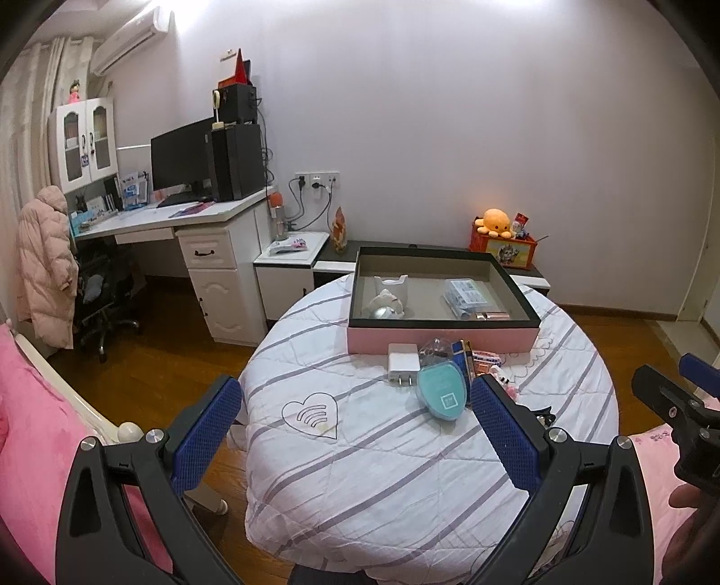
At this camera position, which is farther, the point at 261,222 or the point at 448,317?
the point at 261,222

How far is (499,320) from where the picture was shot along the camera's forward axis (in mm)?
337

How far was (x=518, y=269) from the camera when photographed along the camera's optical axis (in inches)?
49.19

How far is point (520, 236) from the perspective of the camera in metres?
1.24

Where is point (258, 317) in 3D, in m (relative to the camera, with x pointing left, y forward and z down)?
(0.487, 1.374, 0.109)

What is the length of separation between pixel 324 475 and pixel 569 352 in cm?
40.6

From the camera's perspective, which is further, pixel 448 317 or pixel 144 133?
pixel 144 133

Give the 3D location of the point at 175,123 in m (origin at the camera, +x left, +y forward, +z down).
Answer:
(1.150, 1.256, -1.122)

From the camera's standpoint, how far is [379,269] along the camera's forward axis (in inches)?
21.80

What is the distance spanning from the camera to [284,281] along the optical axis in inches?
51.30

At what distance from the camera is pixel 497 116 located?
1059 millimetres

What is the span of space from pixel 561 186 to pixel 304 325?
5.304 ft

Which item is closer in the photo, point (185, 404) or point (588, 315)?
point (185, 404)

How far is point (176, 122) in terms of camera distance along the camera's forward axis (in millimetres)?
1255

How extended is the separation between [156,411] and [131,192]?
160.4cm

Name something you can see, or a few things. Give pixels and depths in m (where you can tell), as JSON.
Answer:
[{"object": "white holder", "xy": [394, 288], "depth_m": 0.431}, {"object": "teal oval case", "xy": [443, 394], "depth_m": 0.279}, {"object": "clear case", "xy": [465, 293]}, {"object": "round table", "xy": [360, 473], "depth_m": 0.228}, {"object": "shallow pink box", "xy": [375, 339], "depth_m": 0.359}, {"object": "white charger", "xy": [401, 362], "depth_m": 0.332}]

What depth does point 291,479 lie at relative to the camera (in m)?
0.22

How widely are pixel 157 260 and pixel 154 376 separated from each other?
1.14 m
